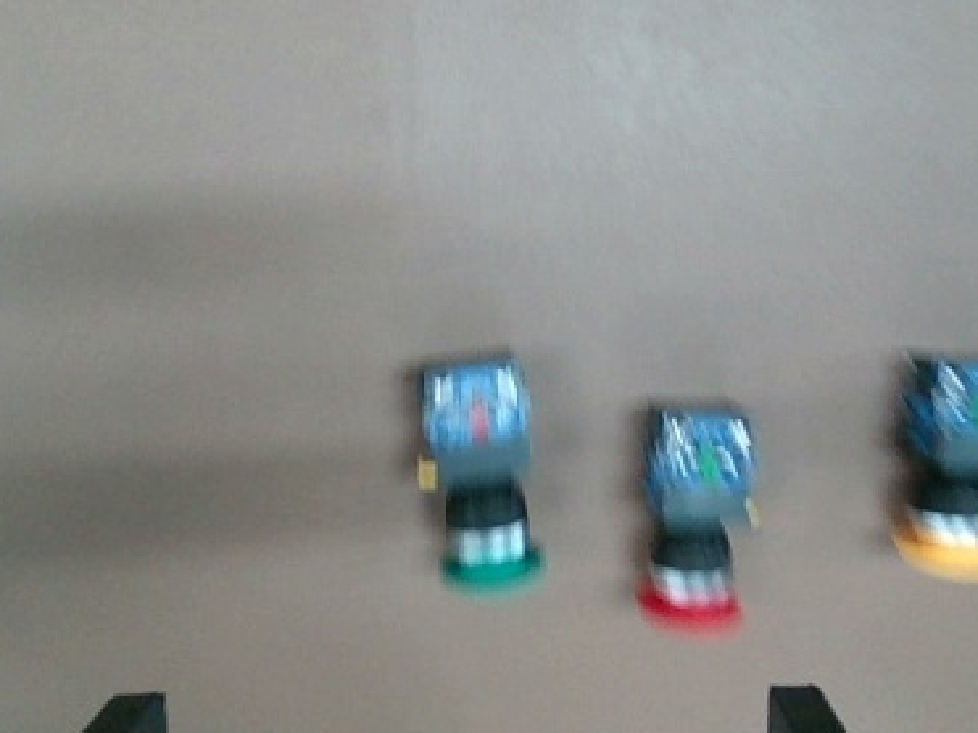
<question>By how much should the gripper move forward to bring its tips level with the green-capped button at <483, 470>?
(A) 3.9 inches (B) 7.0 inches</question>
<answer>(B)</answer>
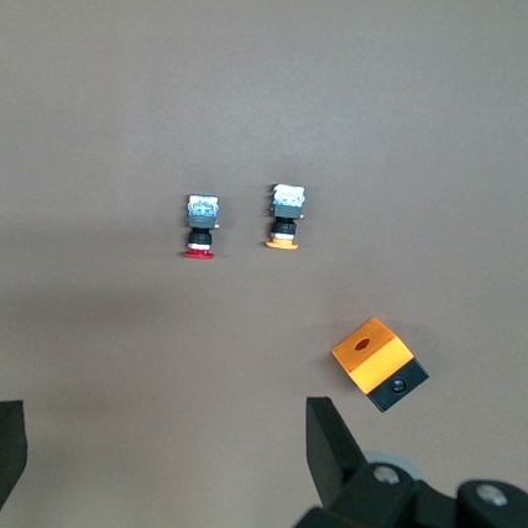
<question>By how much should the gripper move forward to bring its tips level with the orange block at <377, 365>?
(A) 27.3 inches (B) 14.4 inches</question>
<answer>(B)</answer>
